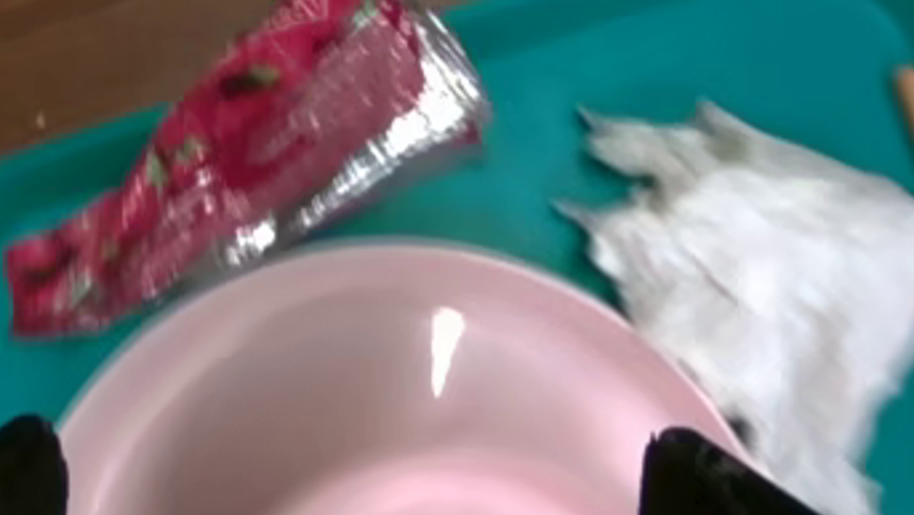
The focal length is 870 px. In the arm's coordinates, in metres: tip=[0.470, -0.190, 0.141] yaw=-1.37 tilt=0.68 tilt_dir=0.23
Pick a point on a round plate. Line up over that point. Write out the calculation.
Round plate: pixel (358, 444)
Going straight down, the gripper lands at: (363, 402)
Error right in the picture ~ -0.002 m
Error up in the picture ~ -0.011 m
Picture right, in the arm's axes = (cos(yaw), sin(yaw)) = (cos(-1.37), sin(-1.37)) = (0.199, -0.980)
Picture up, in the arm's axes = (-sin(yaw), cos(yaw)) = (0.980, 0.199)
Move = error right * picture right + error up * picture up = -0.002 * (0.199, -0.980) + (-0.011) * (0.980, 0.199) = (-0.011, 0.000) m
New position = tip + move = (0.470, -0.190) + (-0.011, 0.000) = (0.459, -0.190) m
Length of the move = sqrt((-0.011)**2 + 0.000**2) = 0.011 m
Already lined up (within 0.02 m)? 0.011 < 0.02, so yes
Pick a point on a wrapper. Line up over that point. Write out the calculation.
Wrapper: pixel (339, 100)
Going straight down, the gripper lands at: (363, 402)
Error right in the picture ~ -0.006 m
Error up in the picture ~ 0.075 m
Picture right, in the arm's axes = (cos(yaw), sin(yaw)) = (cos(-1.37), sin(-1.37)) = (0.199, -0.980)
Picture up, in the arm's axes = (-sin(yaw), cos(yaw)) = (0.980, 0.199)
Move = error right * picture right + error up * picture up = -0.006 * (0.199, -0.980) + 0.075 * (0.980, 0.199) = (0.072, 0.021) m
New position = tip + move = (0.470, -0.190) + (0.072, 0.021) = (0.542, -0.169) m
Length of the move = sqrt(0.072**2 + 0.021**2) = 0.075 m
Already lined up (within 0.02 m)? 0.075 >= 0.02, so no
